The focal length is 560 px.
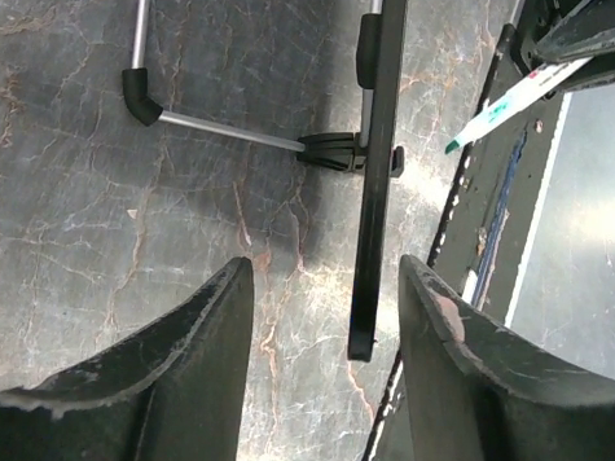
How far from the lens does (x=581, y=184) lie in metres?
0.572

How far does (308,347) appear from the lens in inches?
13.02

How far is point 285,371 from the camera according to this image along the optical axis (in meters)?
0.320

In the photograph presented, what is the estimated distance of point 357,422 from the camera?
1.193 feet

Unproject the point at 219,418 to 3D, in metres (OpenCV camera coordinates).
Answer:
(-0.015, 0.033, 0.102)

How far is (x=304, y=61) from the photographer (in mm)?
316

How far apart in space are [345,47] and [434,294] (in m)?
0.256

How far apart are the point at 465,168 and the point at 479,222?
47mm

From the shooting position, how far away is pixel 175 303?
27.2 cm

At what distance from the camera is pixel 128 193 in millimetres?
253

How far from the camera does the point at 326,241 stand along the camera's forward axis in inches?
13.21

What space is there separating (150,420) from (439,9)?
1.291ft

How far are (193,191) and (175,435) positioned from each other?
0.678 feet

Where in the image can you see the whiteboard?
(372, 146)

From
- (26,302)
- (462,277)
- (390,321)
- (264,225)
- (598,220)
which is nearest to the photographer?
(26,302)

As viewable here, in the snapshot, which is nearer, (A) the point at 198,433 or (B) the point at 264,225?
(A) the point at 198,433

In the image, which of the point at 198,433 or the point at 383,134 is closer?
the point at 198,433

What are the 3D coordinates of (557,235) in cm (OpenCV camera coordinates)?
(24.5, 0.4, 53.8)
